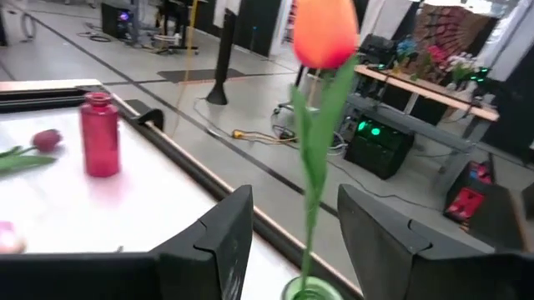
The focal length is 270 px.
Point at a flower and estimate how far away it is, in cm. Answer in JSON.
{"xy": [45, 140], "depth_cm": 45.2}
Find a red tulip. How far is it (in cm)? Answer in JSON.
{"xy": [325, 30], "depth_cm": 13.5}
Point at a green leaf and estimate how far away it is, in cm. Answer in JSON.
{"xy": [13, 162], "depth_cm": 40.7}
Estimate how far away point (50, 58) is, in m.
3.12
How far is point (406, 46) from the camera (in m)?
2.65
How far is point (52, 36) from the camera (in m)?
3.81
